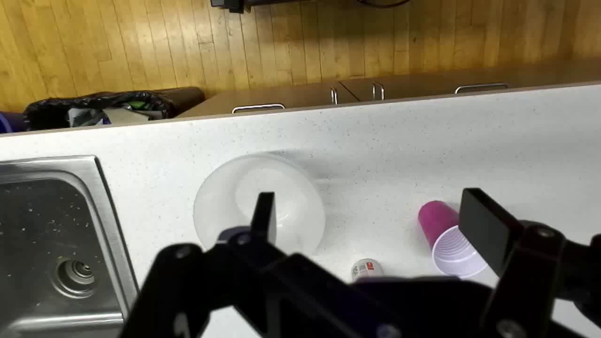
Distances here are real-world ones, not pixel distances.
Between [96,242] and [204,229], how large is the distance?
0.842 ft

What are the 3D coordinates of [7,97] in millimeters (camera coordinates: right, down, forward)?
(-1221, -297, 1424)

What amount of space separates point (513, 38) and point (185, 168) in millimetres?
1344

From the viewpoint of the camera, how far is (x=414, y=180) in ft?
1.944

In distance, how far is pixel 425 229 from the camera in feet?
1.884

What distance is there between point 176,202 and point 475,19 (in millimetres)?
1279

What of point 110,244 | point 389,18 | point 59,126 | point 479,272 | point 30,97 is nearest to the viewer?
point 479,272

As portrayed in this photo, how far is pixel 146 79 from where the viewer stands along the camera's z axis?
140.0 centimetres

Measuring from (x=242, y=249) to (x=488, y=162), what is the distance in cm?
57.5

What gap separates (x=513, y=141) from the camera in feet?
1.858

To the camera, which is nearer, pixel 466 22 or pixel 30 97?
pixel 466 22

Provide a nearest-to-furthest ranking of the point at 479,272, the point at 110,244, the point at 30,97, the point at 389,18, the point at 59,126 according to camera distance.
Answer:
the point at 479,272 → the point at 110,244 → the point at 59,126 → the point at 389,18 → the point at 30,97

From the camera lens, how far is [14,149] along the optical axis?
56.7 centimetres

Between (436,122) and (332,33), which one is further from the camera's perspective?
(332,33)

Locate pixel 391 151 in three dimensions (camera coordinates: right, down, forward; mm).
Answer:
(147, -30, 574)

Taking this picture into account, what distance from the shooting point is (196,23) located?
132.8cm

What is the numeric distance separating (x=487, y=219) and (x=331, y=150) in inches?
17.33

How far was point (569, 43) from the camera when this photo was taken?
1.326m

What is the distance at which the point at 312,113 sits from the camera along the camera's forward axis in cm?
55.2

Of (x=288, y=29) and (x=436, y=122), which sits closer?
(x=436, y=122)

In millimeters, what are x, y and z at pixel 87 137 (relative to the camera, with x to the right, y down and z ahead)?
(-351, -52, 561)

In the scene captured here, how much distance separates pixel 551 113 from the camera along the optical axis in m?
0.549

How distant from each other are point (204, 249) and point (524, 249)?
0.525 meters
